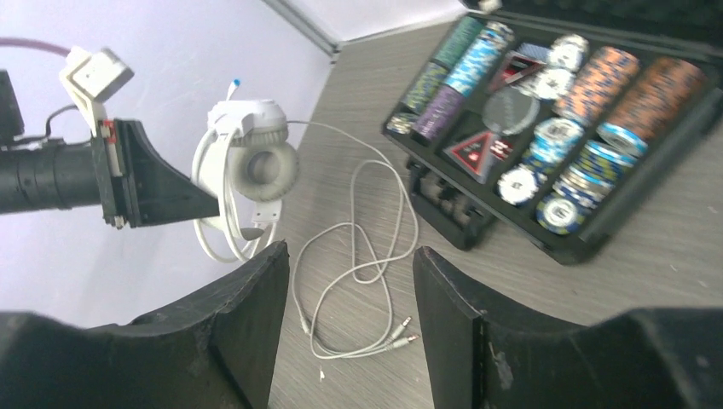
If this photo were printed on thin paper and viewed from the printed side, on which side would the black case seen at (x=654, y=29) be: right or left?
right

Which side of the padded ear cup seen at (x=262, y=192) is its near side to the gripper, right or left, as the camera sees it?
right

